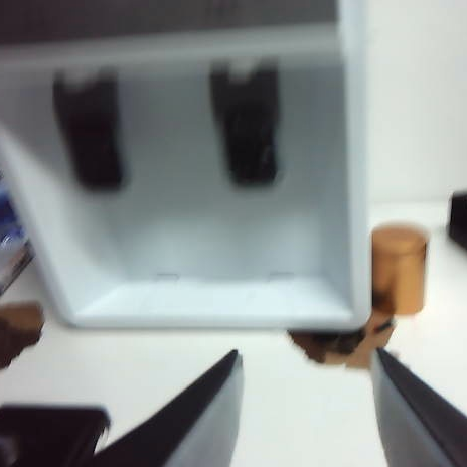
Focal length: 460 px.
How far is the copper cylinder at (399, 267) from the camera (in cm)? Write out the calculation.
True size ≈ 7.1 cm
Edges: (399, 224), (399, 314)
Size in the image = 314 - 224 = 90 px
Depth = focal length * true size / size in the image = 460 * 7.1 / 90 = 36.3 cm
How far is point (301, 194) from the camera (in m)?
0.336
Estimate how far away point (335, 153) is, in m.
0.287
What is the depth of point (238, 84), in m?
0.262
